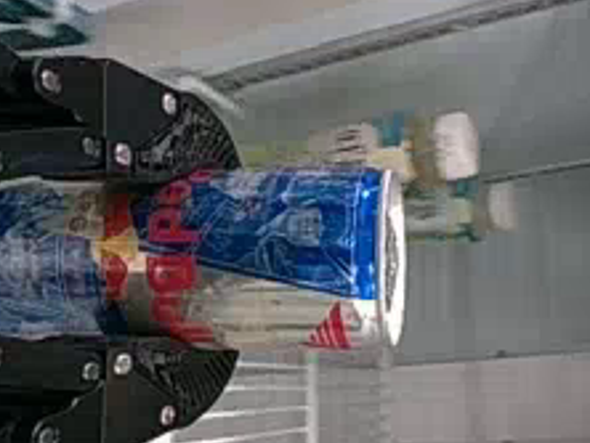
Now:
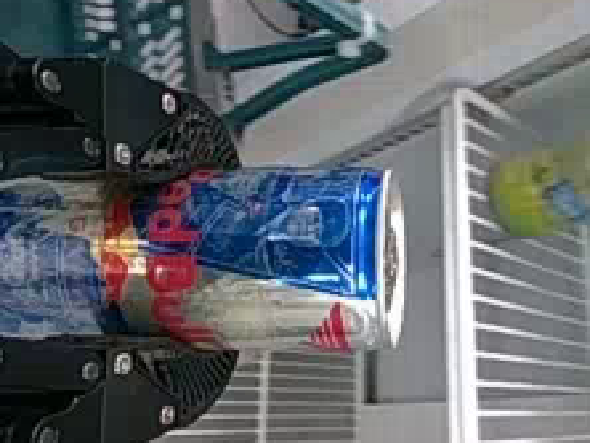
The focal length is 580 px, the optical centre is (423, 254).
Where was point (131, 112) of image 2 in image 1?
on the gripper
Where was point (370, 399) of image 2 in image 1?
hidden
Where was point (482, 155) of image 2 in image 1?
hidden
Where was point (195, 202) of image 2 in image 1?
moved
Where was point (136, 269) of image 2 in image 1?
moved
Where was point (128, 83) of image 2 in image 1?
on the gripper
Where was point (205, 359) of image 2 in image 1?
on the gripper
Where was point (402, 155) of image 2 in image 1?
hidden
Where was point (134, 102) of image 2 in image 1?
on the gripper
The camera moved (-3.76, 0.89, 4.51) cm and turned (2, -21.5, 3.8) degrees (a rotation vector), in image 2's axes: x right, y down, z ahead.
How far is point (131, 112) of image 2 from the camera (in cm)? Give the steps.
Match in image 1: it moves with the camera, so can't triangulate
Depth ≈ 13.5 cm
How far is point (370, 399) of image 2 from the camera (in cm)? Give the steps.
Match in image 1: hidden, so can't triangulate
Depth ≈ 85.7 cm
